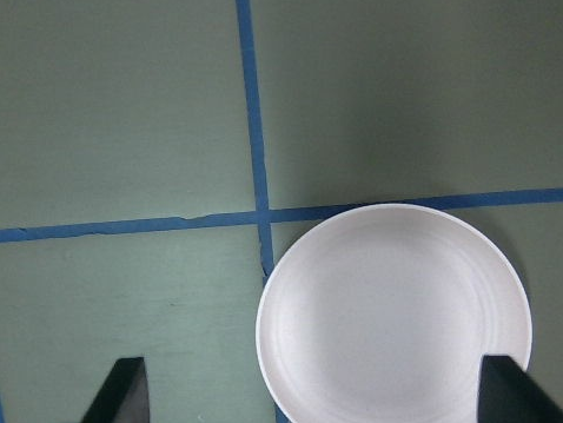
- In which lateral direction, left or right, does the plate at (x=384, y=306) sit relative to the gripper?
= right
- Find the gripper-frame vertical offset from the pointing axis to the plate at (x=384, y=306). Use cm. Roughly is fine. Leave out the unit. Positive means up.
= -7
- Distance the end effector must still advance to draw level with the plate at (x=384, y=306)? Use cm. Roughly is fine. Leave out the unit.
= 25
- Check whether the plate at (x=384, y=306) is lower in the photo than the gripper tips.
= no
